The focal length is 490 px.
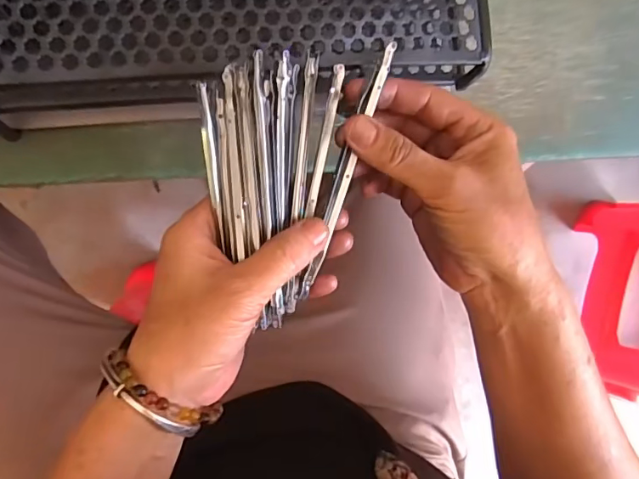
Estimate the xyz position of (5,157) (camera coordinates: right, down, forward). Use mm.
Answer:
(-205, -54, 319)

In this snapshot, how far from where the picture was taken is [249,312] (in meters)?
0.231

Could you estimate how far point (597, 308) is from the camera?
0.932 m

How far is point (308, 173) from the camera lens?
257 millimetres

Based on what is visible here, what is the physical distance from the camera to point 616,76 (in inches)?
15.81

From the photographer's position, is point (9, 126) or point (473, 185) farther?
point (9, 126)

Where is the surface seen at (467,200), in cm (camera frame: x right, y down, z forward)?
(7.0, -1.9, 23.1)

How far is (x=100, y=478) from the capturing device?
0.218 m

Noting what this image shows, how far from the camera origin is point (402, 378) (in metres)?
0.398

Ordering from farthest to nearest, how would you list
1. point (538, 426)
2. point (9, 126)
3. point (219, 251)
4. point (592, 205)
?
point (592, 205)
point (9, 126)
point (538, 426)
point (219, 251)

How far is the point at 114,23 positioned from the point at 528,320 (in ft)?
0.863

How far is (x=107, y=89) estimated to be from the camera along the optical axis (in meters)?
0.289

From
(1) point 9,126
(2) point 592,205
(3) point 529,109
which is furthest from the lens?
(2) point 592,205

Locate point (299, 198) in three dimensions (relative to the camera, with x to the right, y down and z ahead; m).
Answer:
(-0.011, -0.022, 0.257)

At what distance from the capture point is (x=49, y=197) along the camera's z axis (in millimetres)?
900

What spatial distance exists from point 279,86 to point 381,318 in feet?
0.750

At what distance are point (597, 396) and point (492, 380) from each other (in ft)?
0.177

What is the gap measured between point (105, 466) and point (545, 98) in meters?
0.391

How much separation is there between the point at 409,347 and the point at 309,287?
0.170 metres

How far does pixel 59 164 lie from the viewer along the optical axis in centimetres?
32.7

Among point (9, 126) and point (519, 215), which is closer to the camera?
point (519, 215)

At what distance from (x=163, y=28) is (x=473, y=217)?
187 mm

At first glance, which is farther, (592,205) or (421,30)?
(592,205)
